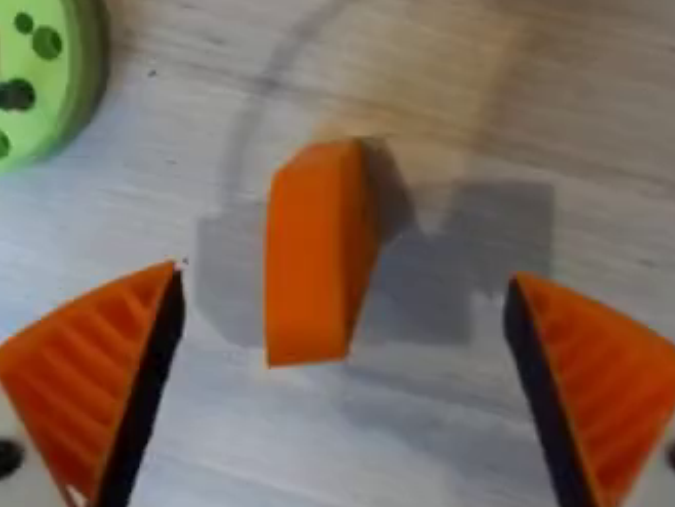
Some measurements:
In this image, the depth of the surface at column 353, row 271 is roughly 20.2 cm.
The surface at column 234, row 391 has a depth from the camera of 28.2 cm.
The straight-line distance between the surface at column 440, row 257 and the surface at column 528, row 477 is 9.0 cm.
The estimated distance from the surface at column 234, row 391 to the surface at column 353, row 271 is 10.3 cm.
The range from the camera to the surface at column 528, row 477 is 27.4 cm.
